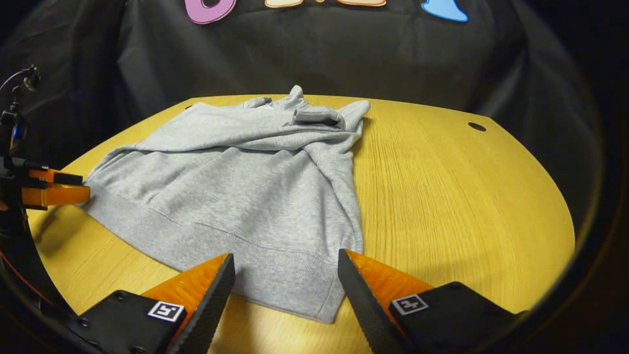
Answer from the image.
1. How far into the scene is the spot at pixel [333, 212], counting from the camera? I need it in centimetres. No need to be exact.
Roughly 20 cm
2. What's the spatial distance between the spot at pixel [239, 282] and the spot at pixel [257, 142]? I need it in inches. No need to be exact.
Roughly 9 in
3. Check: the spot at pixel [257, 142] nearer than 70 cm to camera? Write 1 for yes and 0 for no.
1
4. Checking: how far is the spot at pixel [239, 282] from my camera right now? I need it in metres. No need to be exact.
Roughly 0.14 m
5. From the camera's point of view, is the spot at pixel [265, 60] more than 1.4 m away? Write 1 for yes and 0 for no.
0
